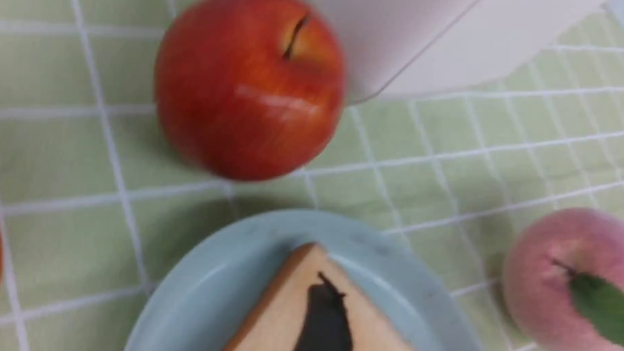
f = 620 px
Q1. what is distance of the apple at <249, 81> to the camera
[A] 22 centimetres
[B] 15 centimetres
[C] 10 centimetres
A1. A

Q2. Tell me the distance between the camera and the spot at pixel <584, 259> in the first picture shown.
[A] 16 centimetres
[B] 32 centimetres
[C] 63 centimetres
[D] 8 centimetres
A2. B

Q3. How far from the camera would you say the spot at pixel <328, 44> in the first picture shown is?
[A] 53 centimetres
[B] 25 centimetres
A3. B

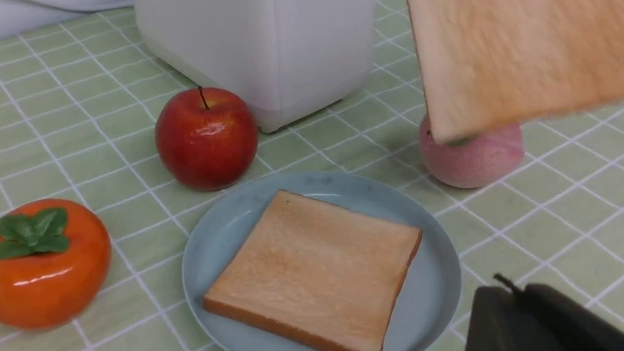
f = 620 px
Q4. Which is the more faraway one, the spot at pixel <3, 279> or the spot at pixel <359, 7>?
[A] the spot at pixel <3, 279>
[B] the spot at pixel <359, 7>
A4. B

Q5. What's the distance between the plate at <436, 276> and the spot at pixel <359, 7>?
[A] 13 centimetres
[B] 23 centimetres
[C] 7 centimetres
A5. B

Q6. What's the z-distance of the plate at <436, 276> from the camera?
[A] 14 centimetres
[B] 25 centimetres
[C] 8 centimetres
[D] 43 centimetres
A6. D

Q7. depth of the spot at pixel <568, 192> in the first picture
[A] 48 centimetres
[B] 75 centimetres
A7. A

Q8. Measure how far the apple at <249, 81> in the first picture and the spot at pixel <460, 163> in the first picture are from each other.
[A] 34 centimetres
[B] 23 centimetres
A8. B

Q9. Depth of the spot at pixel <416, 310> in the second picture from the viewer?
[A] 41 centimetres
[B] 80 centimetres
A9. A

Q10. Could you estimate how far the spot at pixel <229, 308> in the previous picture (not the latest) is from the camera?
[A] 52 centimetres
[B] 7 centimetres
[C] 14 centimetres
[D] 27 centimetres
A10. D

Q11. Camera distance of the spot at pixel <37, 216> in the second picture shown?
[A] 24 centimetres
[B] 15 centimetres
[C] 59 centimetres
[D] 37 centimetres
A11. D

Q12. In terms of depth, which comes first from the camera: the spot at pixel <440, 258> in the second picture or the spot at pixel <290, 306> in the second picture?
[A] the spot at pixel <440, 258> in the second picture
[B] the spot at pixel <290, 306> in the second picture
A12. B

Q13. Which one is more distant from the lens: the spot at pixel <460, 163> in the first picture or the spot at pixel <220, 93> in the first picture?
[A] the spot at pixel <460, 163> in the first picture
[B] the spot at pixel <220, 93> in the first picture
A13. A

